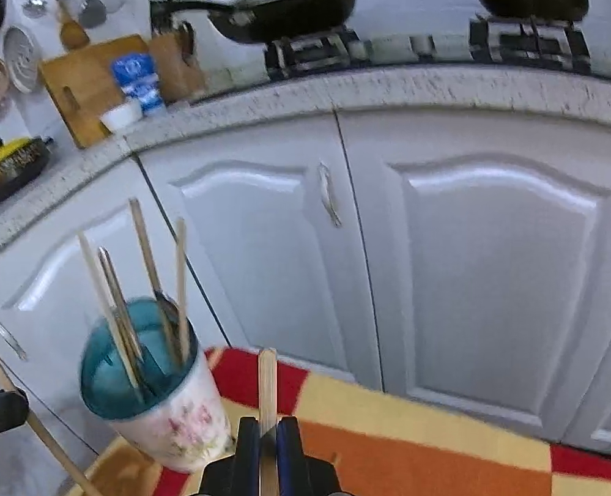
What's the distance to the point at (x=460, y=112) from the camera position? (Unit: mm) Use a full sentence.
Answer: From the lens, the point at (x=460, y=112) is about 422 millimetres away.
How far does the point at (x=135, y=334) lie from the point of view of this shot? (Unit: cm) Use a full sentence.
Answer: Along the camera's viewing axis, the point at (x=135, y=334) is 33.4 centimetres out.
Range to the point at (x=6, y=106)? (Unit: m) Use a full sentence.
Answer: Seen from the camera, the point at (x=6, y=106) lies at a depth of 0.856 metres.
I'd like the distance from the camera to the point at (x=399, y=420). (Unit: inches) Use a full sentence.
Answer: The camera is separated from the point at (x=399, y=420) by 12.6 inches.
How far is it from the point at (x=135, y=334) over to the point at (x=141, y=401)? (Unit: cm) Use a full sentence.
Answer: In the real scene, the point at (x=135, y=334) and the point at (x=141, y=401) are separated by 6.8 centimetres, point to point.
